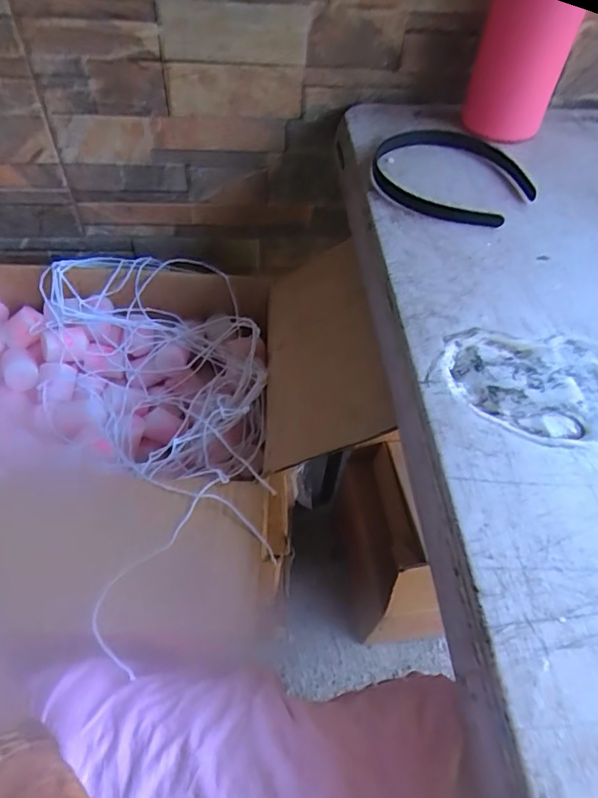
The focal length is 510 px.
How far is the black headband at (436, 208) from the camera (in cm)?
43.0
